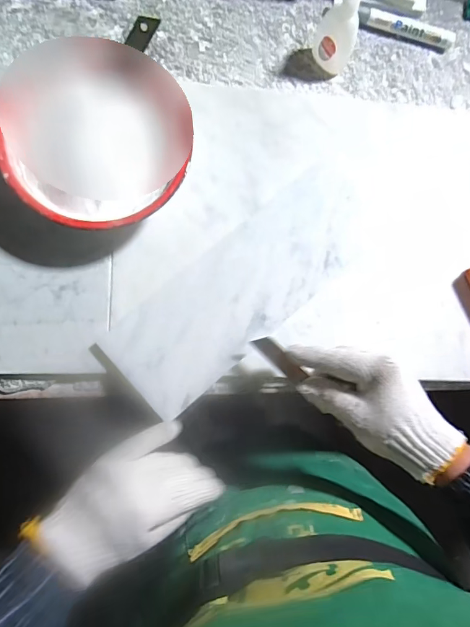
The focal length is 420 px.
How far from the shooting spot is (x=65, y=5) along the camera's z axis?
0.48m

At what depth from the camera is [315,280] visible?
43.1 centimetres

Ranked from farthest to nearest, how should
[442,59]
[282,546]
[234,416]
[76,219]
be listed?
[234,416], [442,59], [76,219], [282,546]

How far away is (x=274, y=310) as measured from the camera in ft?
1.37

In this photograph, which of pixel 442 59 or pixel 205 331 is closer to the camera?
pixel 205 331

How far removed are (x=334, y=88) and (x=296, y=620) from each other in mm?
507

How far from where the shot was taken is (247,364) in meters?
0.41

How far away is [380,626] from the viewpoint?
0.17 metres

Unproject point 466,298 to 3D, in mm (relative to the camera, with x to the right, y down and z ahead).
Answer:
(249, -14, 459)

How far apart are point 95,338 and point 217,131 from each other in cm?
24.6

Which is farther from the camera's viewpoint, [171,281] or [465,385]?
[465,385]

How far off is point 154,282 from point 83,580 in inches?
10.38

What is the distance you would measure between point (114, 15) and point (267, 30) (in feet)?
0.54

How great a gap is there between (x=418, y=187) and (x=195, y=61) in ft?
0.91

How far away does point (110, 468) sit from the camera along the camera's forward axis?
346 millimetres

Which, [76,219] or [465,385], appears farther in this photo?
[465,385]

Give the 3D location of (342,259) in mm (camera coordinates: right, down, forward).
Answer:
(109, -53, 440)

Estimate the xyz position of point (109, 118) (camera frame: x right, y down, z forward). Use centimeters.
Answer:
(-11.3, -17.3, 39.8)

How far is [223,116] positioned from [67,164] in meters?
0.17

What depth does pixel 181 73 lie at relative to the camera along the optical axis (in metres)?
0.48

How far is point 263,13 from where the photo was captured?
1.660 feet

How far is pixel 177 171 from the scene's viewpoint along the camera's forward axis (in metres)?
0.42

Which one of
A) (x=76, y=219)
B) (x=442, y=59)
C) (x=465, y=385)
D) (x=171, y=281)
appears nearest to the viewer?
(x=76, y=219)
